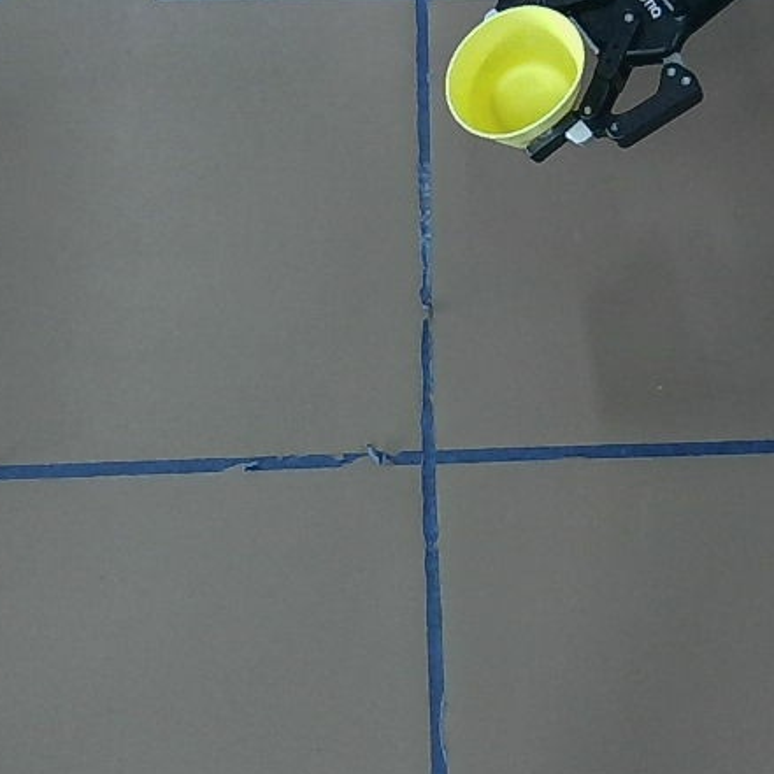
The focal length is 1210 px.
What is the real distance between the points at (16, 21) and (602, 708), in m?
0.69
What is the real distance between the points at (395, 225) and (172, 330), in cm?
17.9
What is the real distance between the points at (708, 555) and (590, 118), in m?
0.31
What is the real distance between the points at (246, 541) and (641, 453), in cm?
27.5
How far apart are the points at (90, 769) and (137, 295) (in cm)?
32.2
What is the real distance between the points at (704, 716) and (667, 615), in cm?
6.7
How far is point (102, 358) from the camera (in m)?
0.85
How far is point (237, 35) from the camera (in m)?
0.97
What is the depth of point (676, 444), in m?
0.85
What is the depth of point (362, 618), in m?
0.79
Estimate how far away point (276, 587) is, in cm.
79.5
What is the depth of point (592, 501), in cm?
82.7
